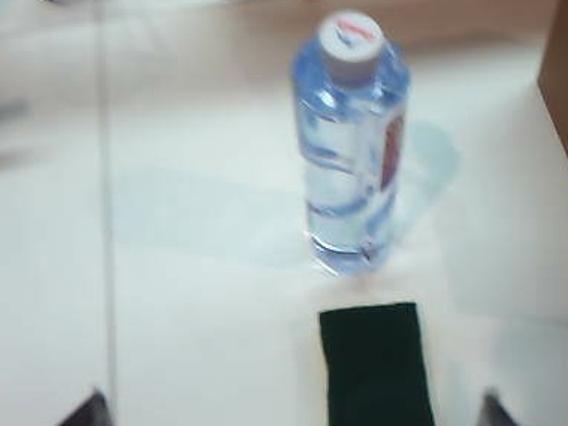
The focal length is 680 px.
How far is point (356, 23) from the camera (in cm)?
33.4
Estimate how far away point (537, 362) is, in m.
0.481
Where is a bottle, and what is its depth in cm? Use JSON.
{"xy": [349, 148], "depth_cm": 36.4}
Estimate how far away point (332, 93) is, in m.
0.342
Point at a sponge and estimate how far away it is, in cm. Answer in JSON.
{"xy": [378, 387], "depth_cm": 44.7}
